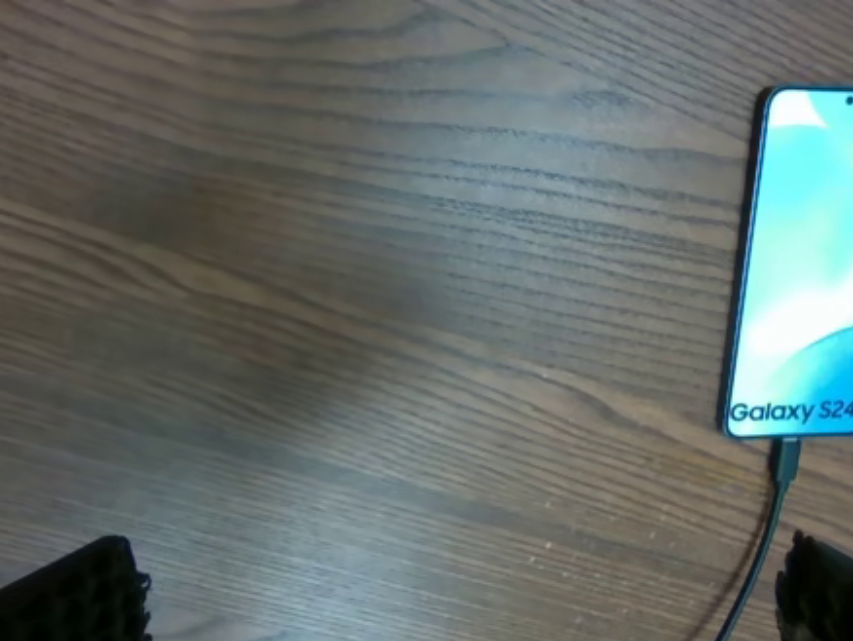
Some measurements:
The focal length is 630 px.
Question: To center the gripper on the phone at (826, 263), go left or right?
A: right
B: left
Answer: A

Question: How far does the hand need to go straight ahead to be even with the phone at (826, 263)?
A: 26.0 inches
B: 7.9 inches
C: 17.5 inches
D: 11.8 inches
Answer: B

